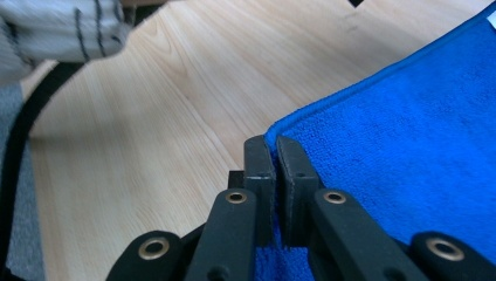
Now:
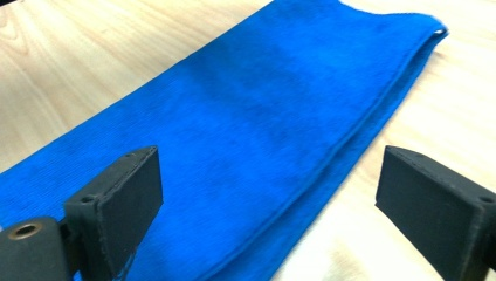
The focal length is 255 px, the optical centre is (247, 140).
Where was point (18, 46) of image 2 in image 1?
[174, 63]
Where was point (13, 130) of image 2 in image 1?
[191, 183]
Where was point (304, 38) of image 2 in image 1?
out of view
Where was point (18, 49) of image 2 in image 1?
[175, 68]
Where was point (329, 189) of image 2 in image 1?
out of view
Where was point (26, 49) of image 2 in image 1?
[184, 69]
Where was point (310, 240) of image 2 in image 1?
out of view
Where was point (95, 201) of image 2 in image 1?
on the gripper
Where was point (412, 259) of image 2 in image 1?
out of view
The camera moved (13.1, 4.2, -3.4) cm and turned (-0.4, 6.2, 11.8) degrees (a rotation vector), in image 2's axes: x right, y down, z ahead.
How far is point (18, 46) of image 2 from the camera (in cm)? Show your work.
Match in image 1: (174, 63)
Lens distortion: small
With the camera's turn undone = (174, 63) rotated by (0.4, -6.2, -11.8) degrees = (128, 78)
Shift in x = 128 - 18 = 110 px
Pixels from centre = 128 - 247 = -119 px
Depth = (focal length * move right - pixels from centre * move ahead) / shift = (255 * 13.1 - (-119) * (-3.4)) / 110 = (3340.5 - 404.6) / 110 = 2935.9 / 110 = 26.7 cm
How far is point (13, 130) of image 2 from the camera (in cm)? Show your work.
Match in image 1: (191, 183)
Lens distortion: small
With the camera's turn undone = (191, 183) rotated by (0.4, -6.2, -11.8) degrees = (172, 196)
Shift in x = 172 - 13 = 159 px
Pixels from centre = 172 - 247 = -75 px
Depth = (focal length * move right - pixels from centre * move ahead) / shift = (255 * 13.1 - (-75) * (-3.4)) / 159 = (3340.5 - 255) / 159 = 3085.5 / 159 = 19.4 cm
